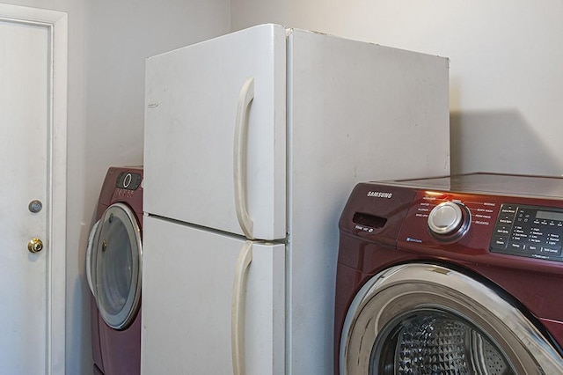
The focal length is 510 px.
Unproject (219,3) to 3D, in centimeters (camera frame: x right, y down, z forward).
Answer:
(-36, -107, 301)

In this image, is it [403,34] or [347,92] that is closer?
[347,92]

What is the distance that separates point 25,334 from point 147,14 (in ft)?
5.68

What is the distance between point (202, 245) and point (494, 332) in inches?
32.3

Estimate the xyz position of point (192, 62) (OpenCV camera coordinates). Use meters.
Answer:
(-0.26, -0.37, 1.52)

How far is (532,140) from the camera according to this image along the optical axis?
1577 millimetres

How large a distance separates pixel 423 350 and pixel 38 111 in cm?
210

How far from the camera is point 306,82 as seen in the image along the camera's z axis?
1.30 m

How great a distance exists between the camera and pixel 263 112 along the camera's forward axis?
1266mm

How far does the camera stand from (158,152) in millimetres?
1711

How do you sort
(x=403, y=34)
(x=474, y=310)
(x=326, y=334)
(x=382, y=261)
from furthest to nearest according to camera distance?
(x=403, y=34) > (x=326, y=334) > (x=382, y=261) > (x=474, y=310)

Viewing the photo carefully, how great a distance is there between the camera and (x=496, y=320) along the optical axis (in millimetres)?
912

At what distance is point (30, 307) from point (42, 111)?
95 centimetres

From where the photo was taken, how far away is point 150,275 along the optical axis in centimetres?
177

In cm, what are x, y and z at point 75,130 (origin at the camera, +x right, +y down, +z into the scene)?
(-102, -28, 253)

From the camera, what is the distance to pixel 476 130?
175cm

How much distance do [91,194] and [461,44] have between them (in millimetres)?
1862

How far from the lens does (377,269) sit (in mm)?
1177

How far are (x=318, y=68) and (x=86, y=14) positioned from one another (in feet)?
5.59

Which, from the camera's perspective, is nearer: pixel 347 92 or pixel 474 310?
pixel 474 310

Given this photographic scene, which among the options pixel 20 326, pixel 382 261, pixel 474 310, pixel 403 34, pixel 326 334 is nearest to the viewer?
pixel 474 310

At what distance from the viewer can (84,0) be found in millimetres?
2535

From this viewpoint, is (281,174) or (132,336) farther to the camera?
(132,336)
